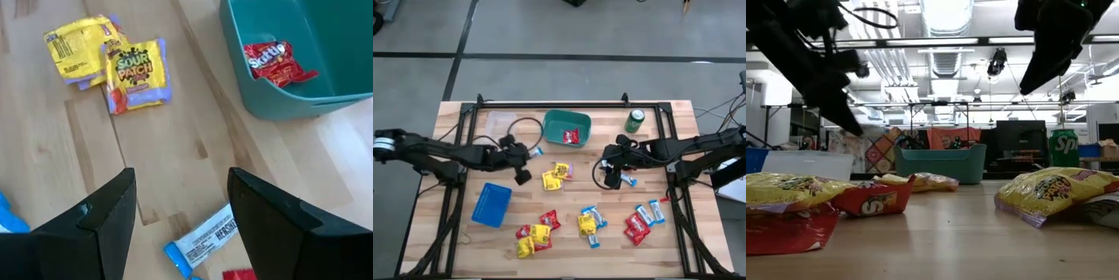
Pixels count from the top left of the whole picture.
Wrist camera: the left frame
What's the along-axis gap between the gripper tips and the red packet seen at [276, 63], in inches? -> About 8.2 inches along the axis.
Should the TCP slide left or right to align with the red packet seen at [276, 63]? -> Right.
